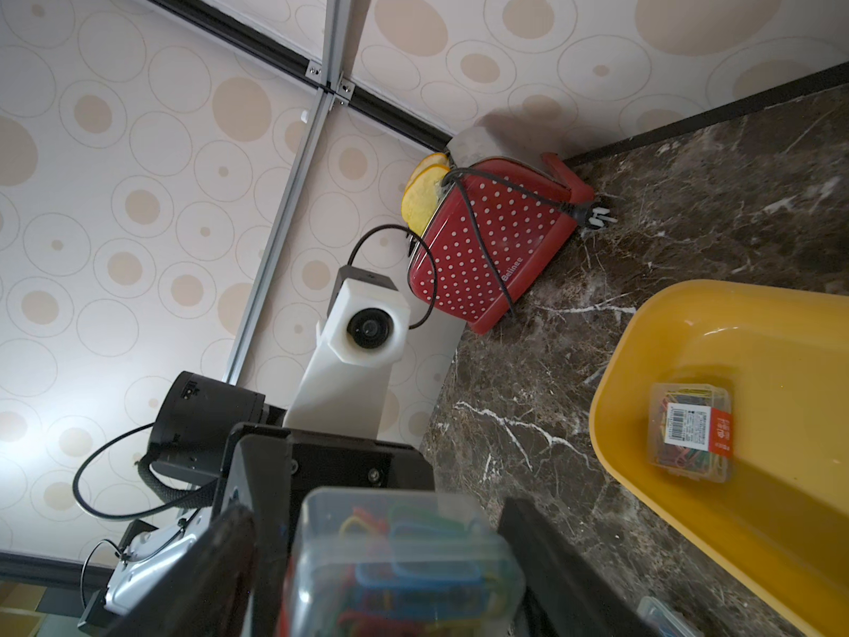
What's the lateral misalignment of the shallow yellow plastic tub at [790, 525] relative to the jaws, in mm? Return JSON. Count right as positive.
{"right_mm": 276}

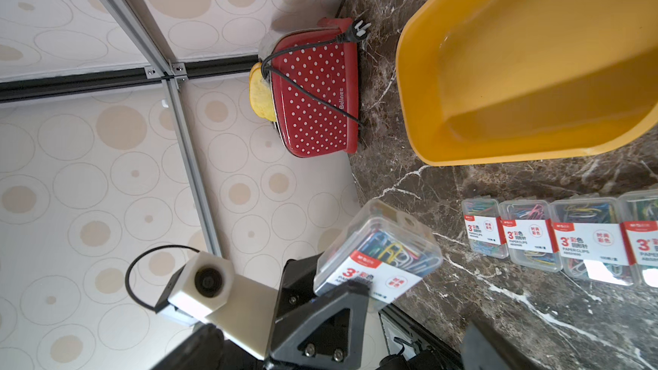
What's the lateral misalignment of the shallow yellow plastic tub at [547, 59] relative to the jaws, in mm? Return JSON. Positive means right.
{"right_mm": 186}

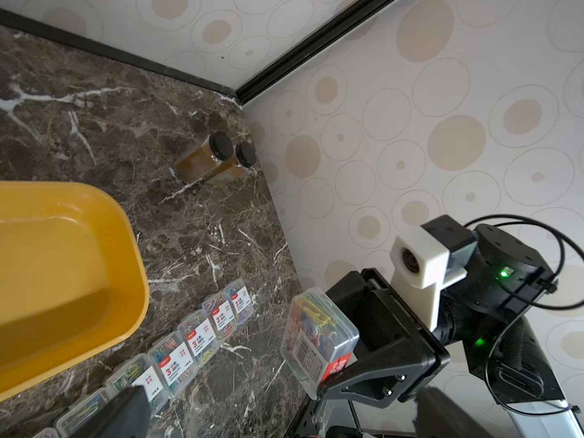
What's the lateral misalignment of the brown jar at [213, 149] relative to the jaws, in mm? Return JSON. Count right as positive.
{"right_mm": -105}

